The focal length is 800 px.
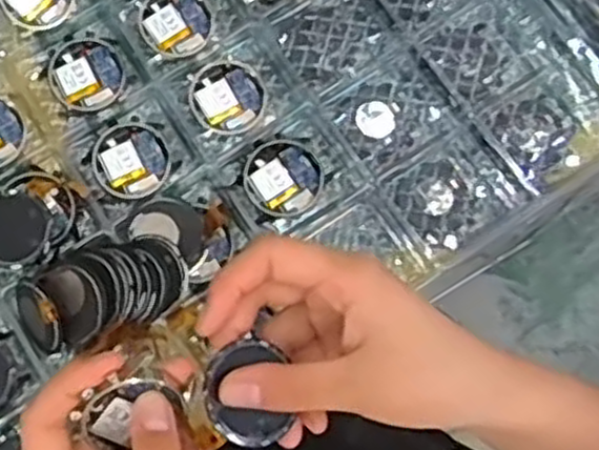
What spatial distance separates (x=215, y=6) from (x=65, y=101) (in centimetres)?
10.9

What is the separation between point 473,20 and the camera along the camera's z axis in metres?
0.503

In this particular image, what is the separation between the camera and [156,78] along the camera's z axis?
46.5 cm

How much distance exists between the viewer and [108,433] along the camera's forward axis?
342 mm

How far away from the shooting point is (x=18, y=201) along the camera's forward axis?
1.386 ft

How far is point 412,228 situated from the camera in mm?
472

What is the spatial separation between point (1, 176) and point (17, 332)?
0.090m

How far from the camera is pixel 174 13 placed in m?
0.469

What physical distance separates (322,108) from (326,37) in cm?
4.6

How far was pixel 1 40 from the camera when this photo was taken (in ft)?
1.465

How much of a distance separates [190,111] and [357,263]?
0.167 m

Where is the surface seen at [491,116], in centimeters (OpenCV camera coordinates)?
(10.9, -6.5, 49.0)

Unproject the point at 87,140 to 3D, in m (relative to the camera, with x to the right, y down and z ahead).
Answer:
(-0.123, -0.049, 0.453)

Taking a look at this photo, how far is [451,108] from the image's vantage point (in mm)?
488

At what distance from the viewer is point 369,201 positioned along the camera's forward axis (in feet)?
1.561

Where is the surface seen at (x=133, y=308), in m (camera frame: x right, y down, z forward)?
(-0.087, 0.044, 0.414)
